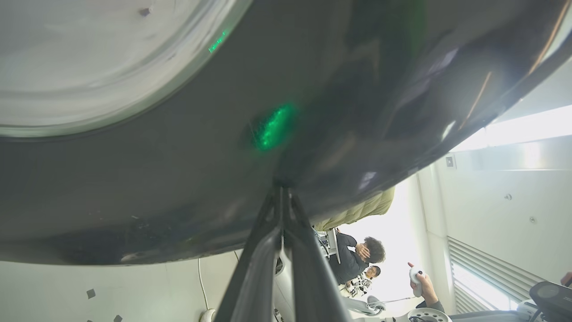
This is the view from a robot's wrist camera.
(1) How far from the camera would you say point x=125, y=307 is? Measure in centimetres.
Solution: 58.8 centimetres
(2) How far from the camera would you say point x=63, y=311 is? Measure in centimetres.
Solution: 42.9 centimetres
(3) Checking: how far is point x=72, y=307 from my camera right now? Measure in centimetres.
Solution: 44.9 centimetres
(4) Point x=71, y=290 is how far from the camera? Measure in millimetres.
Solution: 459 millimetres
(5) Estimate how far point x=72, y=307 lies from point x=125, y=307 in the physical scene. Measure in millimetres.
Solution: 165 millimetres
